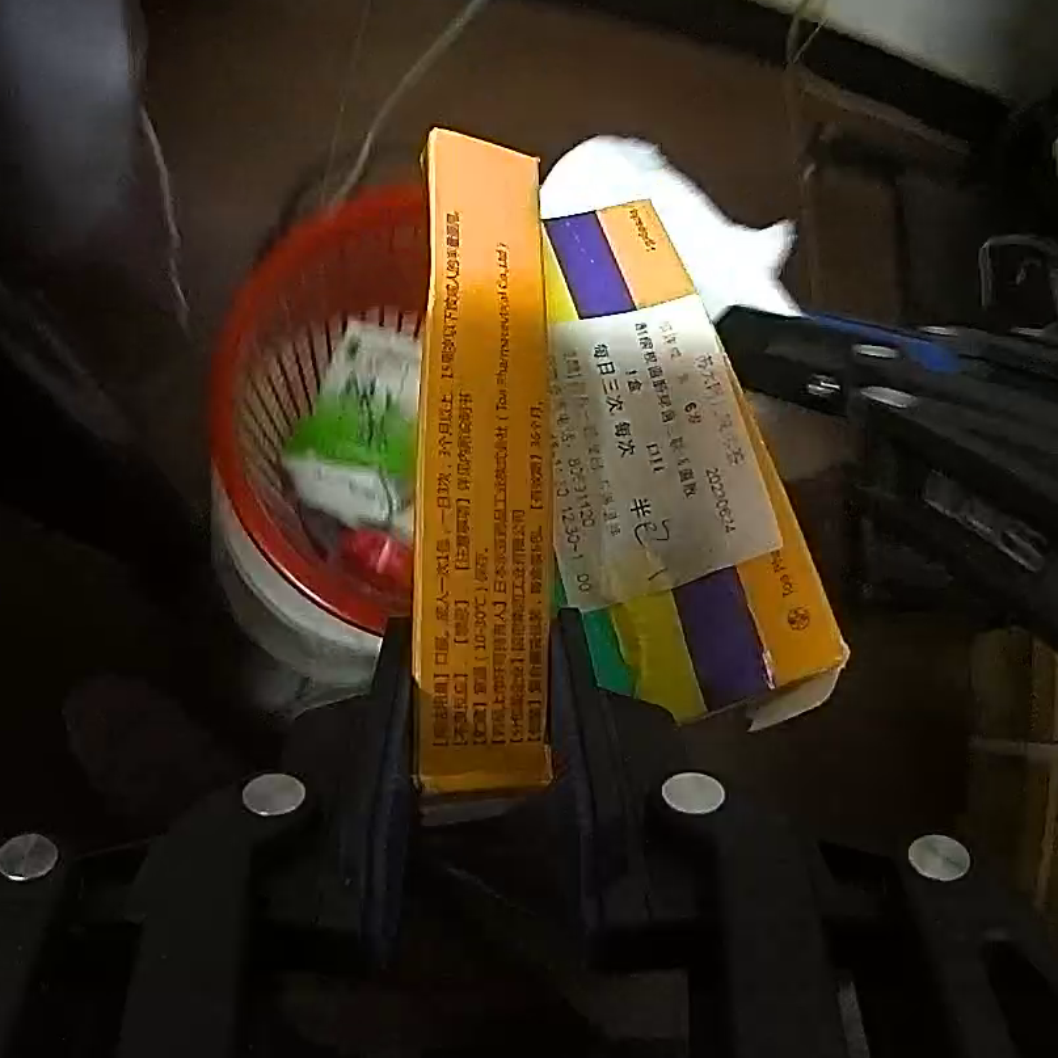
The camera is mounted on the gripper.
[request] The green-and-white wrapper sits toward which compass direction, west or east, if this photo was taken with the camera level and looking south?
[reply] East.
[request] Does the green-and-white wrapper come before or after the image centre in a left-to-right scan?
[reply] Before.
